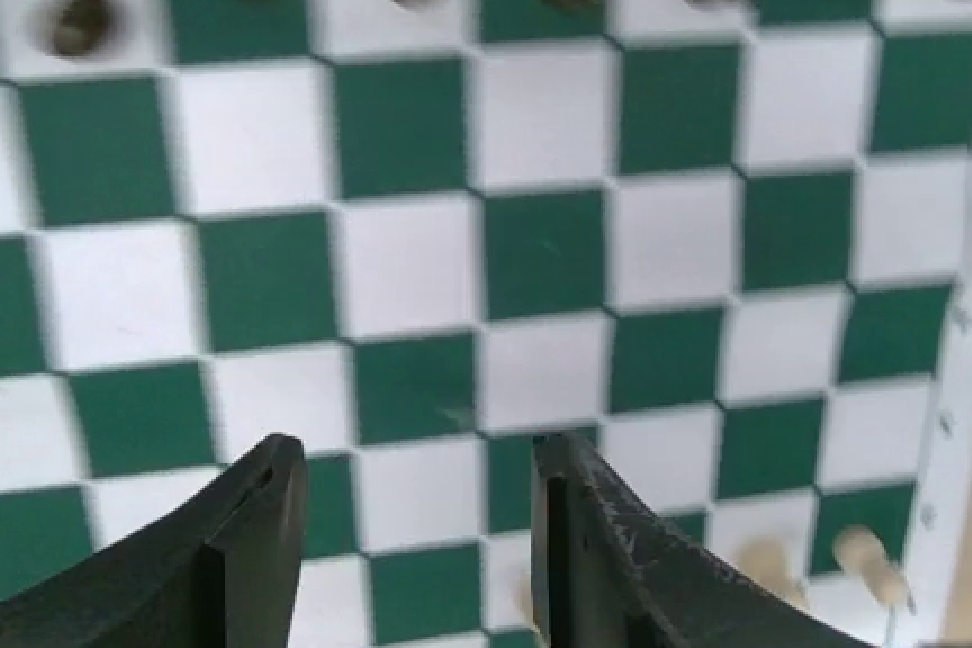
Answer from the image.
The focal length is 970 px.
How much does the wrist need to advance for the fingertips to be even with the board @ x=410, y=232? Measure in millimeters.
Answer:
Roughly 103 mm
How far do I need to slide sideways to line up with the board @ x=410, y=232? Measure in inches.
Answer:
Left: 0.4 in
